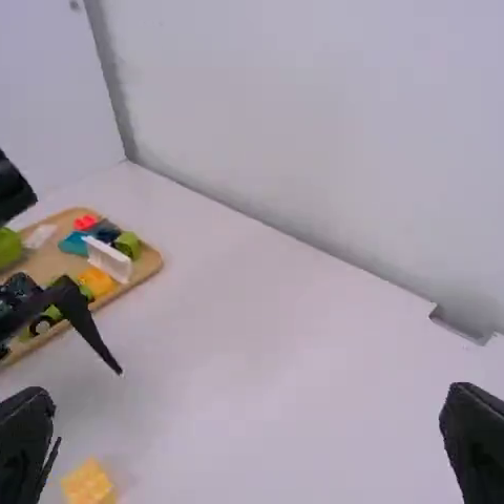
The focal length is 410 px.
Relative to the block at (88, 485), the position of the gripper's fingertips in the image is higher.
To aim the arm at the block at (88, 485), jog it 0.13 metres left and 0.25 metres down.
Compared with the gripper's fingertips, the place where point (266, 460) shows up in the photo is lower.
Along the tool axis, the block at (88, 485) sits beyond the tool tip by 0.15 metres.
